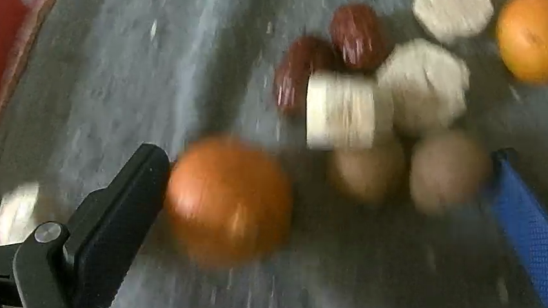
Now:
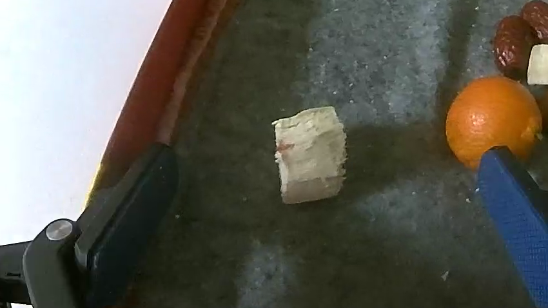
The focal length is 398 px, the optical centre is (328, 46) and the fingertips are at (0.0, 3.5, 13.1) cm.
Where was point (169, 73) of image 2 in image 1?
out of view
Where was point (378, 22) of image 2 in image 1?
[142, 71]
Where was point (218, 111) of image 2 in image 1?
out of view
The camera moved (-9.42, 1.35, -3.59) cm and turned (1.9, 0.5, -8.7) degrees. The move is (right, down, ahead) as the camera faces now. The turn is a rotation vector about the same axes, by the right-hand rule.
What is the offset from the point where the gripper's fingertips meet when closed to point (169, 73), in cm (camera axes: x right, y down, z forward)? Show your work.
Match in image 1: out of view, so can't triangulate
Depth ≈ 13.7 cm
Right of the camera ≈ -5.8 cm
Down from the camera ≈ 1.0 cm
From the fingertips = (right, down, depth) − fingertips = (-5.8, 1.0, 13.7) − (0.0, 3.5, 13.1) = (-5.8, -2.5, 0.6) cm
Between the fingers? no
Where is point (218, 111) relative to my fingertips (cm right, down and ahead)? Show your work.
Match in image 1: out of view, so can't triangulate
Depth ≈ 14.0 cm
Right of the camera ≈ -4.0 cm
Down from the camera ≈ 2.4 cm
From the fingertips = (right, down, depth) − fingertips = (-4.0, 2.4, 14.0) − (0.0, 3.5, 13.1) = (-4.0, -1.1, 0.9) cm
Between the fingers? maybe
